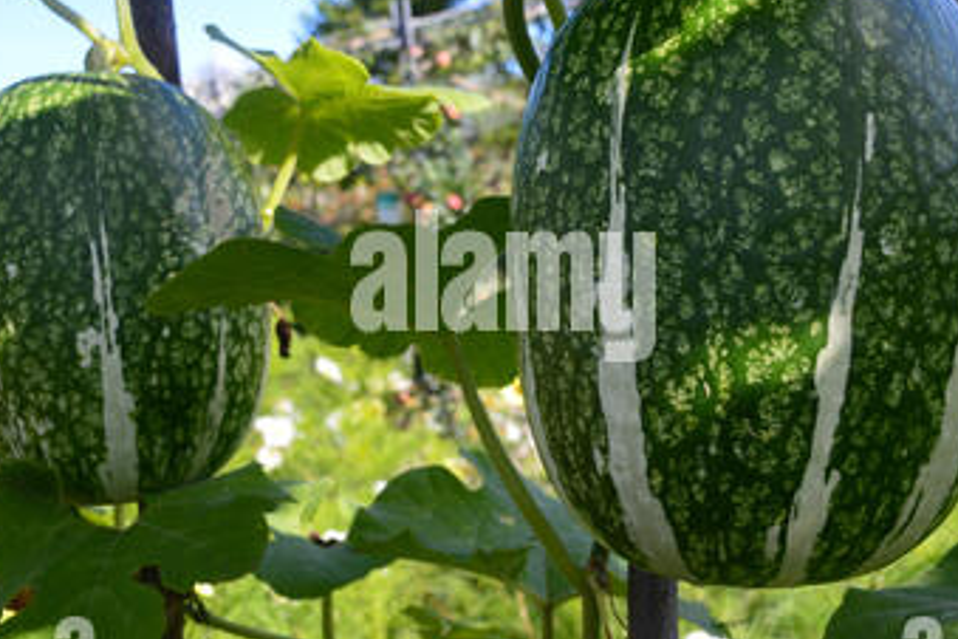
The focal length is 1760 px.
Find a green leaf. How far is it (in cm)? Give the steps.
Location: (337, 289)
Edges: (156, 289), (504, 309)
Span in pixels = √((504 − 156)² + (309 − 289)²) = 349 px
Real span ≈ 14.4 cm
Distance = focal length × real span ÷ span in pixels = 1760 × 14.4 ÷ 349 = 72.6 cm
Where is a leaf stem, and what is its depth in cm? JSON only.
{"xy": [532, 518], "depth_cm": 72.5}
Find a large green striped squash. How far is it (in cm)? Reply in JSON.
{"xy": [770, 258], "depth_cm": 61.2}
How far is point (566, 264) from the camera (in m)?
0.64
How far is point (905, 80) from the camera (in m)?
0.63
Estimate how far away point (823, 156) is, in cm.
61.3
